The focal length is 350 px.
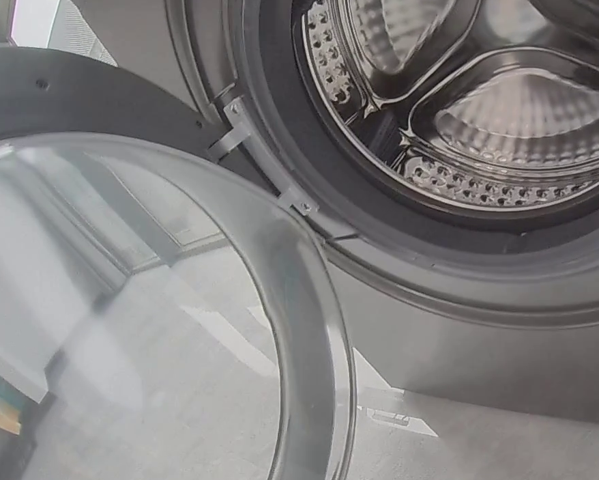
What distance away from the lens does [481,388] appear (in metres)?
0.411

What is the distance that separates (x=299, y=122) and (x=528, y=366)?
1.127ft

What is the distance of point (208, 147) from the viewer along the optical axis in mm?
323

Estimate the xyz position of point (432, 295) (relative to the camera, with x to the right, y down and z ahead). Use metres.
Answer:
(0.131, 0.053, 0.334)

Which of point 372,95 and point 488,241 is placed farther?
point 372,95

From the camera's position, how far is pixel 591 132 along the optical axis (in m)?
0.365

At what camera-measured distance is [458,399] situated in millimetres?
468

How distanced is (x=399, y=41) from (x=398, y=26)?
22mm

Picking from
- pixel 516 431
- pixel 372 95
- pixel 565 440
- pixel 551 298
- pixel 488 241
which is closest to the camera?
pixel 551 298

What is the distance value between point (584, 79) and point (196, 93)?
1.438 ft

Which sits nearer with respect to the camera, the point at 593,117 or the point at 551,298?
the point at 551,298

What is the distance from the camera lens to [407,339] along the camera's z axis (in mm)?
418

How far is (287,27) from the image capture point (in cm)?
26.2

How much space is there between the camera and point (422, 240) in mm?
308

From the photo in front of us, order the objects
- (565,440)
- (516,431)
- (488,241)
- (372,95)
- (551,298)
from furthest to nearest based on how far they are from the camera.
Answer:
(372,95)
(516,431)
(565,440)
(488,241)
(551,298)

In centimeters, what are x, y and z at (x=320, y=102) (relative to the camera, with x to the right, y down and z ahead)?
(1.5, -12.6, 32.6)

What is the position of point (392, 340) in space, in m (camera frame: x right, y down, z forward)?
(0.120, 0.131, 0.443)

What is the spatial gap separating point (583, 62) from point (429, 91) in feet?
0.717

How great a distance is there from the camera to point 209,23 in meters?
0.267

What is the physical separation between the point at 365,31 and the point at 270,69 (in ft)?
1.081

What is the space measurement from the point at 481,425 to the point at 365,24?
0.640m

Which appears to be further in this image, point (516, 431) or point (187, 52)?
point (516, 431)

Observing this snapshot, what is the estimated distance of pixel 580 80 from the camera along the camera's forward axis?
0.345 meters
